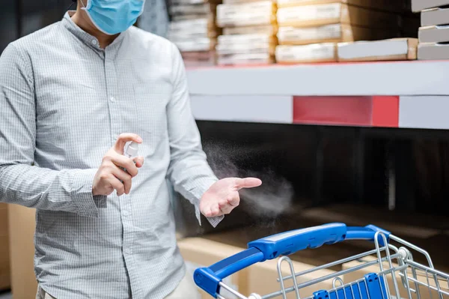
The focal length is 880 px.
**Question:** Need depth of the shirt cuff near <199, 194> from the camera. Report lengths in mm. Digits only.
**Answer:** 2176

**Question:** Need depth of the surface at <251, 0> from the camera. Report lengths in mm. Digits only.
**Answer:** 2578

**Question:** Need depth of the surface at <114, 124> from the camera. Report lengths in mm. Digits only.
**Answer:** 2147

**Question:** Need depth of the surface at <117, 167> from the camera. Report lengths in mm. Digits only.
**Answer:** 1918

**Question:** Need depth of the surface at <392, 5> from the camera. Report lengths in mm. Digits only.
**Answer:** 2548

